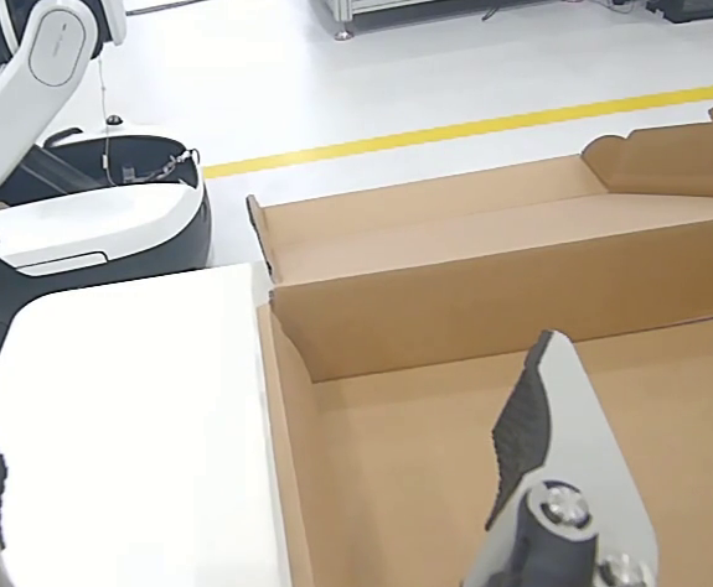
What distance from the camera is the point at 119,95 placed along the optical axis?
2580 millimetres

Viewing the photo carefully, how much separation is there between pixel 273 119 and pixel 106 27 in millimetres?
1165

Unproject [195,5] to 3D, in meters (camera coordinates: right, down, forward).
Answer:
(-0.950, -1.744, 3.460)

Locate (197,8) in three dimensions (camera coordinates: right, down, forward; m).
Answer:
(-0.923, -1.707, 3.418)

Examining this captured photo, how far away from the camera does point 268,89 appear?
2496mm

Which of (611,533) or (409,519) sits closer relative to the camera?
(611,533)

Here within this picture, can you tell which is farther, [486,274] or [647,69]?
[647,69]

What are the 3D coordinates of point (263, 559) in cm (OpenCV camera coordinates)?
(-4.5, 13.4, 29.2)

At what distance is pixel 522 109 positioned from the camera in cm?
222.2

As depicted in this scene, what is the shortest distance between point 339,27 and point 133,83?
3.367 ft

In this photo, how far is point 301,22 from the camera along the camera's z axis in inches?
121.06

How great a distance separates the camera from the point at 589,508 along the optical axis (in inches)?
3.48

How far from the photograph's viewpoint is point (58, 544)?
0.948 feet

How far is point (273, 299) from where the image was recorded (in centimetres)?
33.5

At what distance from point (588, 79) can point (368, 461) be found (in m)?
2.389

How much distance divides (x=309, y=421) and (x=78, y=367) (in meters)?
0.178

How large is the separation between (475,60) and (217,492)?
2557 mm

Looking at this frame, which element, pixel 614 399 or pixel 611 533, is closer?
pixel 611 533

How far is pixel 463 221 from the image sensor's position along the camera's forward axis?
51.8 centimetres

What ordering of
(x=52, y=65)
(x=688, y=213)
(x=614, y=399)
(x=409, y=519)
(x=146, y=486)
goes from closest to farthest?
(x=409, y=519)
(x=146, y=486)
(x=614, y=399)
(x=688, y=213)
(x=52, y=65)

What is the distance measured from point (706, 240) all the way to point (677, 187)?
132mm

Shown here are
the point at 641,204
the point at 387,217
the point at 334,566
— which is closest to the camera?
the point at 334,566

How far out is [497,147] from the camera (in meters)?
2.023
